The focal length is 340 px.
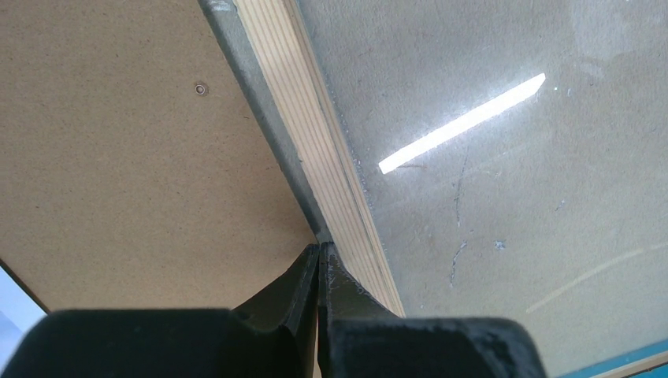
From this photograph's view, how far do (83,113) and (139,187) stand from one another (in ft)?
0.109

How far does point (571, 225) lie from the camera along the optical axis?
18.2 cm

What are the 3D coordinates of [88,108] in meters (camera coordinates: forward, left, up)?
(0.123, 0.092, 0.031)

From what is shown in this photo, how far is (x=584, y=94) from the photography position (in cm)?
15.0

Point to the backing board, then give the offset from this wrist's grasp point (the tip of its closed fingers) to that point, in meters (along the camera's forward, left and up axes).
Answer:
(118, 157), offset (-0.016, 0.079, 0.039)

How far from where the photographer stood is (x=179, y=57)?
12.0 centimetres

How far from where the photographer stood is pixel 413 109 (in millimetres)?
142

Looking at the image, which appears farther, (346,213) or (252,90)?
(346,213)

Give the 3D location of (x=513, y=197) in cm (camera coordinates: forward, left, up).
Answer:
(16.8, -8.7, -0.2)

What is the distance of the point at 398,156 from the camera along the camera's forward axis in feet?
0.492

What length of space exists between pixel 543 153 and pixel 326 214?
4.24 inches

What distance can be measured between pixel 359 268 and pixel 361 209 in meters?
0.032

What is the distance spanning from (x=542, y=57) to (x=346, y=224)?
109mm

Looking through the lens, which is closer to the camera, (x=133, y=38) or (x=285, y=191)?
(x=133, y=38)

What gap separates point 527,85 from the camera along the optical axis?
14.5cm

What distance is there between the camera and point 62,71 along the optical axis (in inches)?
4.61

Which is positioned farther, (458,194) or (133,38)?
(458,194)

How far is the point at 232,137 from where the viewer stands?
0.444 ft
